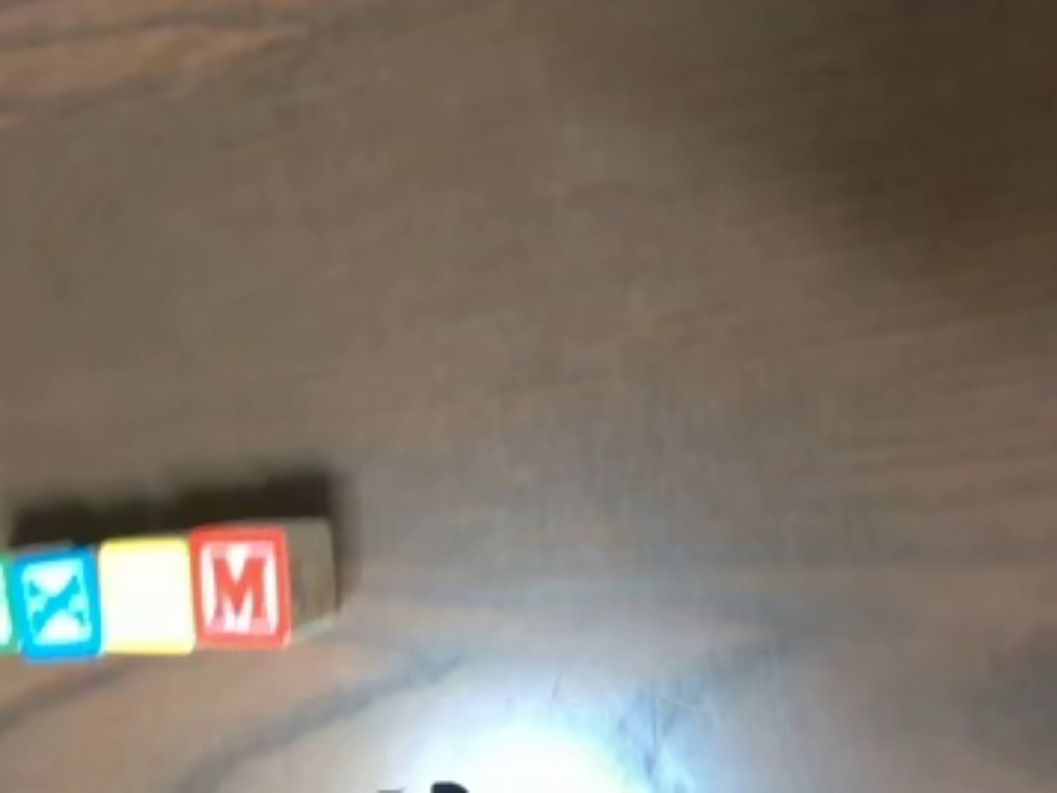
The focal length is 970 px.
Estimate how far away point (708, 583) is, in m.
0.24
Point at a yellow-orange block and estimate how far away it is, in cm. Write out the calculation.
Pixel: (149, 622)
Opposite edges: (146, 539), (146, 651)
Span in pixels = 651 - 539 = 112 px
Real span ≈ 3.2 cm
Distance = focal length · real span / span in pixels = 970 · 3.2 / 112 = 27.7 cm
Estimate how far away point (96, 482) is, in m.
0.31
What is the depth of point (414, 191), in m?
0.26
